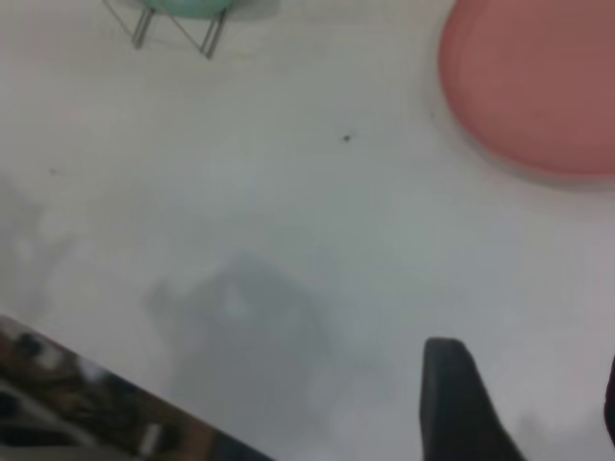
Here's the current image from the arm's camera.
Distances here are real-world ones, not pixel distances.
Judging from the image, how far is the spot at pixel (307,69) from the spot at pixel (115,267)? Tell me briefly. Estimated: 23.8cm.
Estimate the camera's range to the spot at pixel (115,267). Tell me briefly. 50.9cm, roughly.
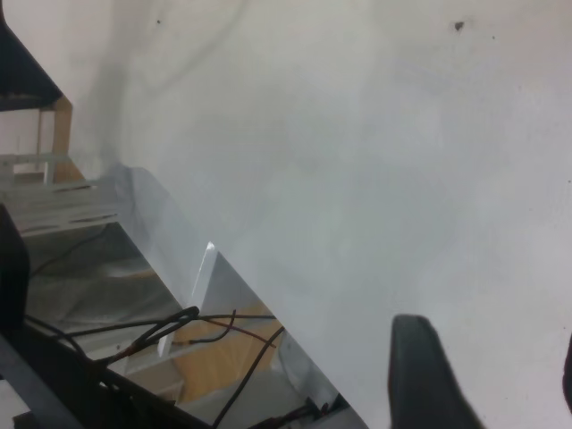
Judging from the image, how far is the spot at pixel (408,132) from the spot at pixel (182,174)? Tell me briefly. Estimated: 24.3cm.
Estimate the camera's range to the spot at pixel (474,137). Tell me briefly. 27.2cm, roughly.
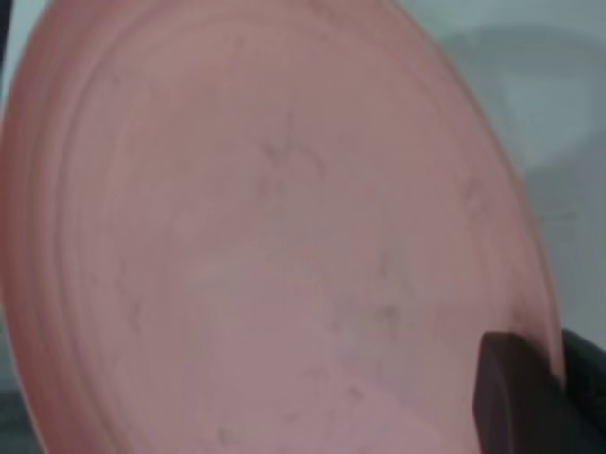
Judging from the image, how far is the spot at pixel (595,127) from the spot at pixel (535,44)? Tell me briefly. Estimated: 4.1cm.
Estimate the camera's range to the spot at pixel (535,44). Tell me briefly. 21.7cm, roughly.
